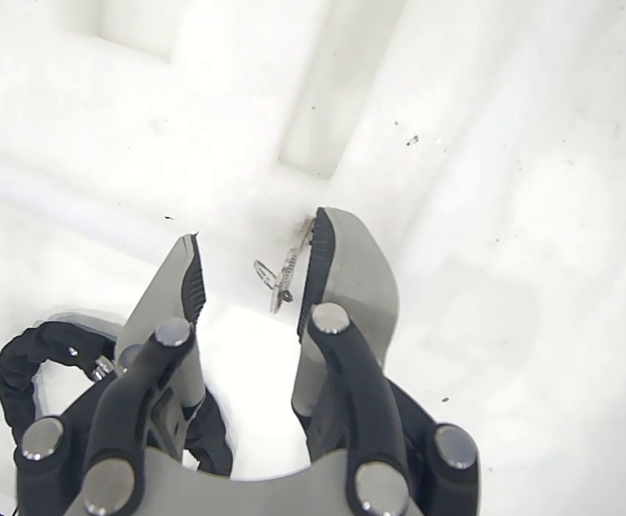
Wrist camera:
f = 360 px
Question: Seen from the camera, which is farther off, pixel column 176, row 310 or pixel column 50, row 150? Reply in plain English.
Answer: It's pixel column 50, row 150.

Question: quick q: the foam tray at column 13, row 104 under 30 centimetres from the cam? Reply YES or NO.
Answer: YES

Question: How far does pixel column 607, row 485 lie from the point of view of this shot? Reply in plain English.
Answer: Approximately 23.0 centimetres.

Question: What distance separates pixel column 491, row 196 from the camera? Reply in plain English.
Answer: It's roughly 16.4 centimetres from the lens.

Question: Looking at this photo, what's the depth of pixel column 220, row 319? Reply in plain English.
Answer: Roughly 20.9 centimetres.

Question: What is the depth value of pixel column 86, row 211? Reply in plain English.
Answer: About 14.0 centimetres.

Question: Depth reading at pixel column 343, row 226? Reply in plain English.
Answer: 11.5 centimetres, roughly.

